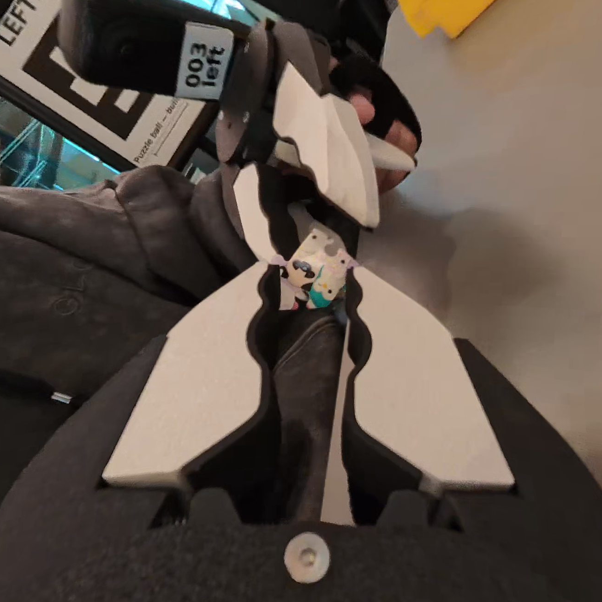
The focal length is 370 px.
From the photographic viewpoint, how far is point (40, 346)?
0.312 metres

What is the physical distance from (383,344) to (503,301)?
0.131 metres

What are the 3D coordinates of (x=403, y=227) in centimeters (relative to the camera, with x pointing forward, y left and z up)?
(29.7, -8.3, 6.0)

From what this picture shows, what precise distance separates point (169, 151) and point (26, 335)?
0.416 metres

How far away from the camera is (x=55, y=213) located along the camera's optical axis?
0.362 m

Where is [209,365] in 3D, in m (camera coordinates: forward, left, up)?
(0.085, 0.021, -0.015)

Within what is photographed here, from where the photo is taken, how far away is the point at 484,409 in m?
0.074

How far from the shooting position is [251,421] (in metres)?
0.072

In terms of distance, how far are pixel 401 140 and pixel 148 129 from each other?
1.717 ft

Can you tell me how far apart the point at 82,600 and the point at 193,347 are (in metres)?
0.051

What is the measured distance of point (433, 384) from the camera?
79 mm

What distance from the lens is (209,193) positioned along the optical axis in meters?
0.392

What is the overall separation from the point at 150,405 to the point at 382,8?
1166 millimetres

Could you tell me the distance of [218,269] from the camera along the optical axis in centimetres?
40.1

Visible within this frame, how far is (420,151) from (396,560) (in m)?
0.343

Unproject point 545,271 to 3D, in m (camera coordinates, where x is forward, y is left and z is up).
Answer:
(0.178, -0.120, 0.014)

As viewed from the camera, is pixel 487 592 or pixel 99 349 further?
pixel 99 349

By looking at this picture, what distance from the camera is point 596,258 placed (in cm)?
16.1

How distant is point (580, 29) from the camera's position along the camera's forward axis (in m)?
0.236
